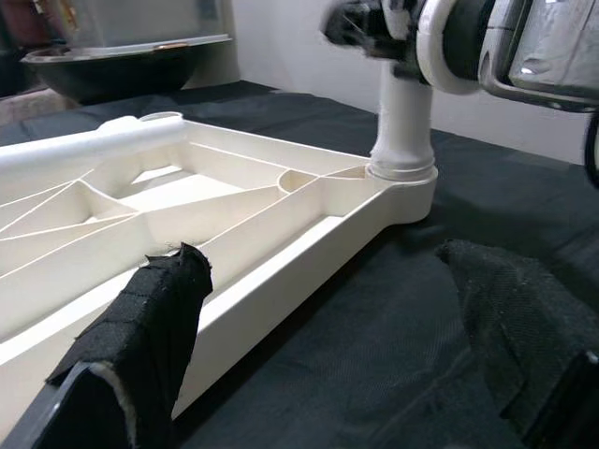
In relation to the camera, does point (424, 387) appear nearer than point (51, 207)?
Yes

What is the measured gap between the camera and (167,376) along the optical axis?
7.4 centimetres

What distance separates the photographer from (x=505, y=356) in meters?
0.073

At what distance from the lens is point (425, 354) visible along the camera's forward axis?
19.2 centimetres

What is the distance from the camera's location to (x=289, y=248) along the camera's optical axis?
0.908 ft

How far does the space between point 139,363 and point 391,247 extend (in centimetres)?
23.2

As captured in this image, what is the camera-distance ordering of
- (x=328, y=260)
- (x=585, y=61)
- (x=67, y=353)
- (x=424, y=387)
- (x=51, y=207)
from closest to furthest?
(x=67, y=353), (x=585, y=61), (x=424, y=387), (x=328, y=260), (x=51, y=207)

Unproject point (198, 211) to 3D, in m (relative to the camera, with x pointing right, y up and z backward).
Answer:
(-0.073, 0.009, -0.274)

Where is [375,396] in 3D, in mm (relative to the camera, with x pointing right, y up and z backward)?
(35, -79, -174)

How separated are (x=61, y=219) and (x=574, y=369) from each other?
1.099 feet

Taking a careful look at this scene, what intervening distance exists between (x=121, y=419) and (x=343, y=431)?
4.92 inches

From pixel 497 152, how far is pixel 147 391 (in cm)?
48.4

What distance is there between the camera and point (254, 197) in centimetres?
28.9

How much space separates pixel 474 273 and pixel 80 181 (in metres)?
0.320

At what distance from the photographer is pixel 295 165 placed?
35.2 cm

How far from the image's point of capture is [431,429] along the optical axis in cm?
15.9

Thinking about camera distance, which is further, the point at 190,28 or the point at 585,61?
the point at 190,28

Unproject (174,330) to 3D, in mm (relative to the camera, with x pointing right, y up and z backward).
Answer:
(-26, -22, -77)

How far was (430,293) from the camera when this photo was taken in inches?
9.07

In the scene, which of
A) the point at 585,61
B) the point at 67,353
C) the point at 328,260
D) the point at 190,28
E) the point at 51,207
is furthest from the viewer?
the point at 190,28

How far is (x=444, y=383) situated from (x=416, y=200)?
14.9 cm

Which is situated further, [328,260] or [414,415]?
[328,260]

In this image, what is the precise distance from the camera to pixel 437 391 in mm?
174
